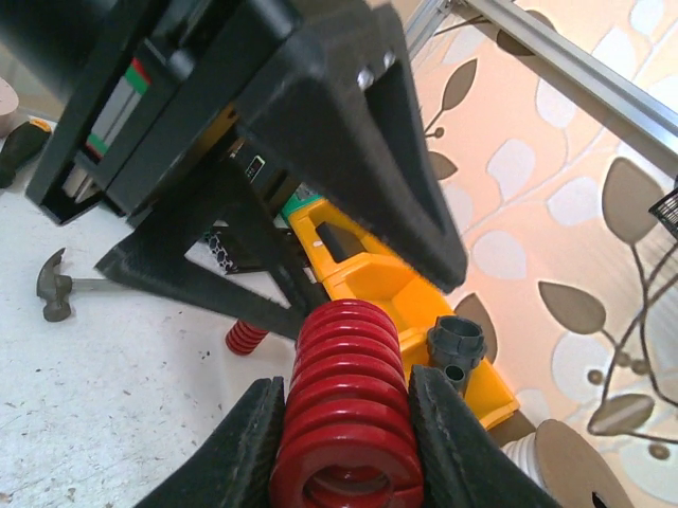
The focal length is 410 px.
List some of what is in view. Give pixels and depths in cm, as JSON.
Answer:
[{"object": "black fitting", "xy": [456, 343], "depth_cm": 43.9}, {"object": "small red spring", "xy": [246, 337], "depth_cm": 37.6}, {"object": "large spring", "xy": [344, 406], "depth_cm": 8.1}]

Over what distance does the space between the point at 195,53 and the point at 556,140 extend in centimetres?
55.3

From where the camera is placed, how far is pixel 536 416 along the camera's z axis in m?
0.504

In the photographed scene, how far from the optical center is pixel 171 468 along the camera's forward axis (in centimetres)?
28.9

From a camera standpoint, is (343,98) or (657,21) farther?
(657,21)

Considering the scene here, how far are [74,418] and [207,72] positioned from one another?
0.289m

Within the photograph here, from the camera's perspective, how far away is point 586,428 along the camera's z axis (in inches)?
18.48

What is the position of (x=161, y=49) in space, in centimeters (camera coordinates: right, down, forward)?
(-3.3, -3.9, 7.8)

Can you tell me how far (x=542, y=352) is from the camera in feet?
1.664

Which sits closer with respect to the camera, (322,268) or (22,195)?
(22,195)

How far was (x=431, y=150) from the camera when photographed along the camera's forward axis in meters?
0.641

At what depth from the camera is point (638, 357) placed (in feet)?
1.461

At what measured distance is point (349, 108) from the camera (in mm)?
75

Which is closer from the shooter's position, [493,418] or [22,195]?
[22,195]

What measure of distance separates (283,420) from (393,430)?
0.082 feet

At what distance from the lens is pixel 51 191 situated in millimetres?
108

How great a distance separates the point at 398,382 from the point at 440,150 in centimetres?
58.7

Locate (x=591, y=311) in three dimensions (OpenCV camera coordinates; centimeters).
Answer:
(30.0, 7.0, 47.8)
